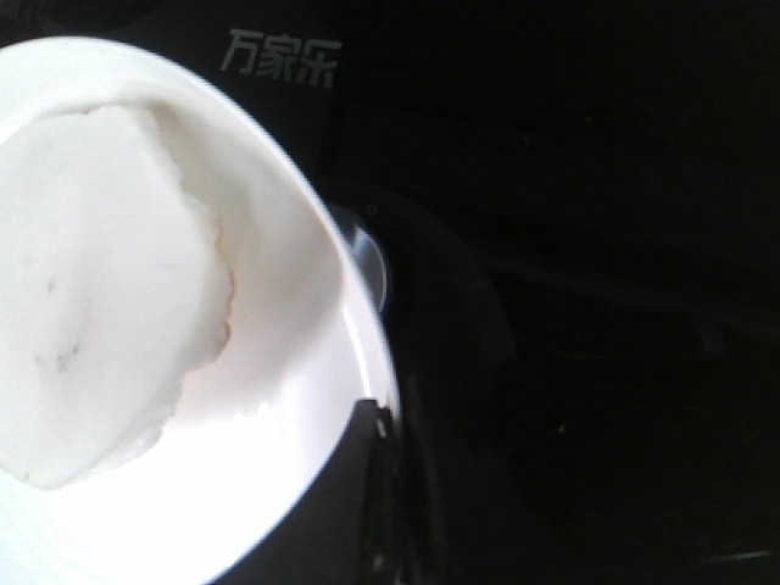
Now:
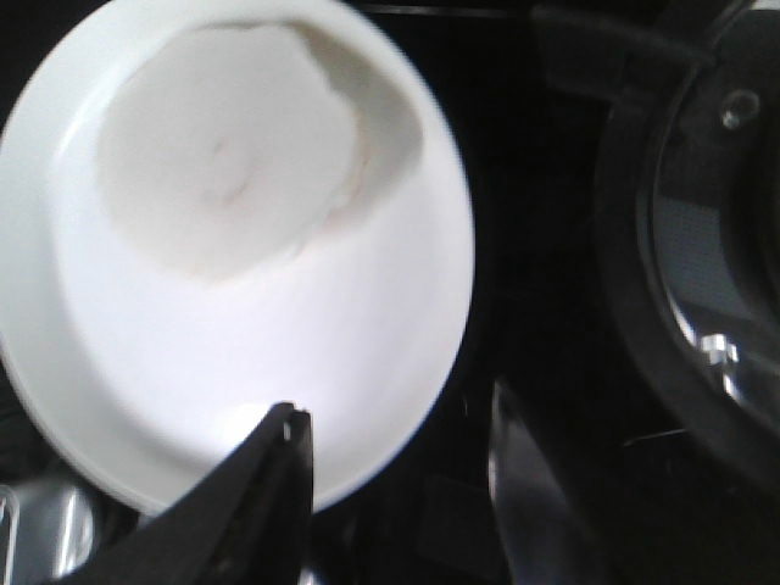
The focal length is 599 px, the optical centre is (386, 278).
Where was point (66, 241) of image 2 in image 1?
out of view
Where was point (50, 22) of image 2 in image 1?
out of view
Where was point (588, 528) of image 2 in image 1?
on the gripper
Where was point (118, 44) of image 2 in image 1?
out of view
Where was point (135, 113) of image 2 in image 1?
out of view
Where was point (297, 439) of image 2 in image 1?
on the gripper
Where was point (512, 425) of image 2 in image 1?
on the gripper
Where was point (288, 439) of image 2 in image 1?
on the gripper
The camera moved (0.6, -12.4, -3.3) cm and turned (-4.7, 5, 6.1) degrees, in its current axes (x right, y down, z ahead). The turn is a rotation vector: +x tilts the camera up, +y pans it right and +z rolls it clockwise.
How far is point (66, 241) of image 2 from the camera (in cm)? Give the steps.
In image 1: out of view, so can't triangulate
Depth by eye ≈ 23.8 cm
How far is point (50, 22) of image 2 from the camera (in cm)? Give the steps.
In image 1: out of view, so can't triangulate
Depth by eye ≈ 24.4 cm
